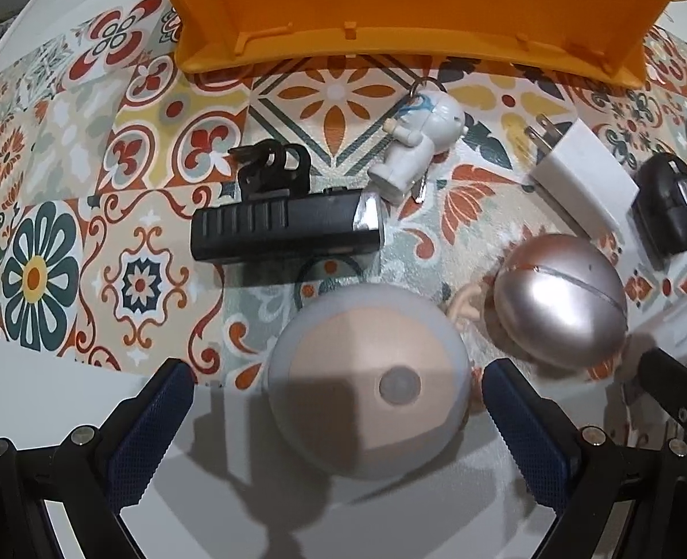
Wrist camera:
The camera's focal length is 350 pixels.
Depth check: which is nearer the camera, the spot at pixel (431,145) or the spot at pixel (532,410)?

the spot at pixel (532,410)

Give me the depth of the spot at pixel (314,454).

10.7 centimeters

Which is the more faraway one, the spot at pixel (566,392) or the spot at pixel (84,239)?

the spot at pixel (84,239)

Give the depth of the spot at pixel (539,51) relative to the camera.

14.2 centimeters

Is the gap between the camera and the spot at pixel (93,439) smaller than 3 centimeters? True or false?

false

